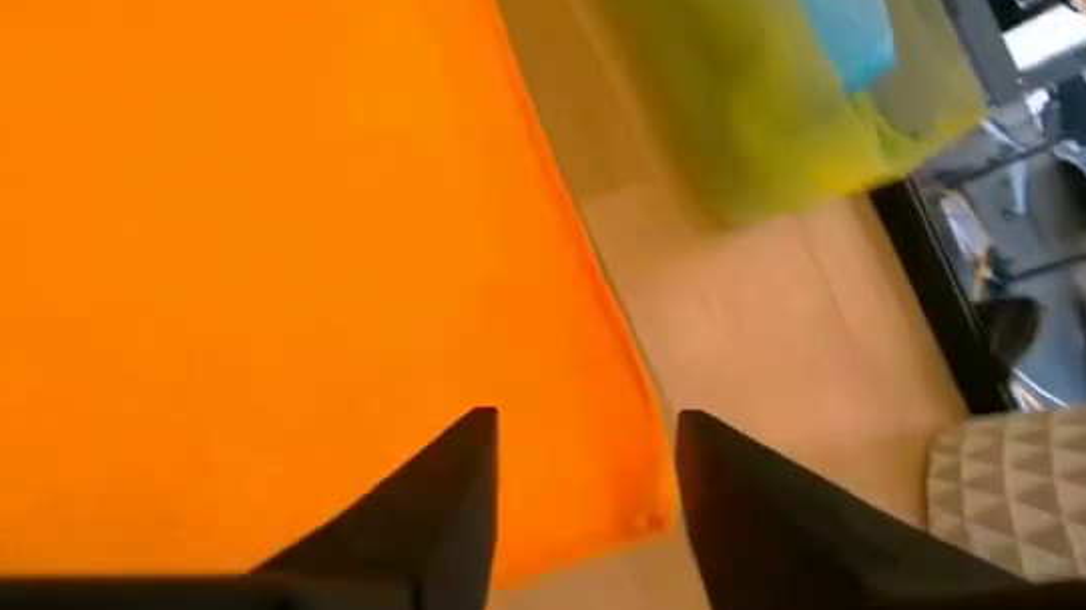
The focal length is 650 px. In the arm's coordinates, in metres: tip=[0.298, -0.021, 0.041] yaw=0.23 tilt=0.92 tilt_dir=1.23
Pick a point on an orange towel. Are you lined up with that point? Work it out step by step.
Orange towel: pixel (247, 263)
Going straight down, the gripper lands at: (431, 482)
Offset right in the picture ≈ -0.050 m
Offset up in the picture ≈ 0.042 m
Picture right, in the arm's axes = (cos(yaw), sin(yaw)) = (cos(0.23), sin(0.23)) = (0.974, 0.228)
Picture up, in the arm's axes = (-sin(yaw), cos(yaw)) = (-0.228, 0.974)
Move = offset right × picture right + offset up × picture up = -0.050 × (0.974, 0.228) + 0.042 × (-0.228, 0.974) = (-0.058, 0.030) m
Goal = tip + move = (0.298, -0.021) + (-0.058, 0.030) = (0.240, 0.009) m
Distance to move = √((-0.058)² + 0.030²) = 0.065 m
Lined up (within 0.02 m)? 0.065 ≥ 0.02, so no
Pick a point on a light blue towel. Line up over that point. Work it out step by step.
Light blue towel: pixel (850, 51)
Going straight down, the gripper lands at: (431, 482)
Offset right in the picture ≈ 0.133 m
Offset up in the picture ≈ 0.165 m
Picture right, in the arm's axes = (cos(yaw), sin(yaw)) = (cos(0.23), sin(0.23)) = (0.974, 0.228)
Picture up, in the arm's axes = (-sin(yaw), cos(yaw)) = (-0.228, 0.974)
Move = offset right × picture right + offset up × picture up = 0.133 × (0.974, 0.228) + 0.165 × (-0.228, 0.974) = (0.092, 0.191) m
Goal = tip + move = (0.298, -0.021) + (0.092, 0.191) = (0.390, 0.170) m
Distance to move = √(0.092² + 0.191²) = 0.212 m
Already lined up (within 0.02 m)? 0.212 ≥ 0.02, so no
